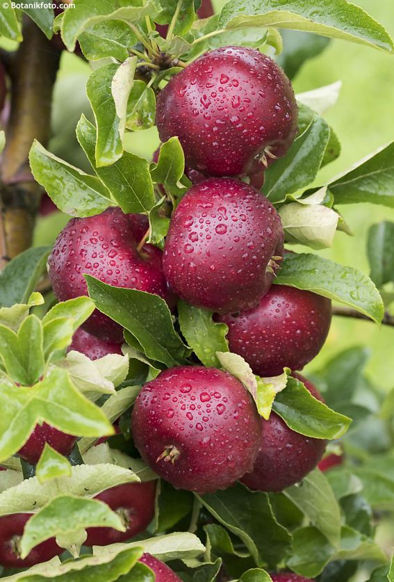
<question>At what distance from the camera does the green leaf at pixel (161, 546) appear in inches? Return JSON.</question>
<answer>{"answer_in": 24.2}</answer>
<question>Is the gap between the camera and the glossy green leaf at pixel (331, 282) smaller than 50 inches? Return JSON.</question>
<answer>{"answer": true}</answer>
<question>Which is farther away in this picture, the dark red apple at pixel (228, 110) or the spot at pixel (0, 408)? Return JSON.</question>
<answer>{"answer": "dark red apple at pixel (228, 110)"}</answer>
